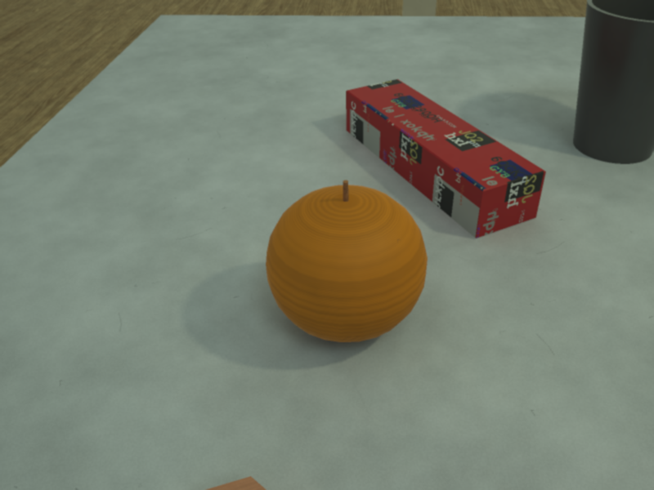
**Question:** Find the depth of the box at [445, 157].
A) 0.704 meters
B) 0.218 meters
C) 0.392 meters
D) 1.263 meters
**Answer:** C)

**Question:** Calculate the distance from the point at [269, 366] to the box at [445, 157].
A) 0.636 meters
B) 0.180 meters
C) 0.095 meters
D) 0.338 meters
**Answer:** B)

**Question:** The point at [233, 165] is further than the point at [48, 369] by how much?
A) 0.160 meters
B) 0.328 meters
**Answer:** A)

**Question:** Tell me how far into the scene the point at [626, 3] sits, measured from the camera.
A) 0.735 meters
B) 0.445 meters
**Answer:** B)

**Question:** Quick one: how much further out is the point at [435, 113] than the point at [269, 366]?
A) 0.143 meters
B) 0.463 meters
C) 0.313 meters
D) 0.211 meters
**Answer:** A)

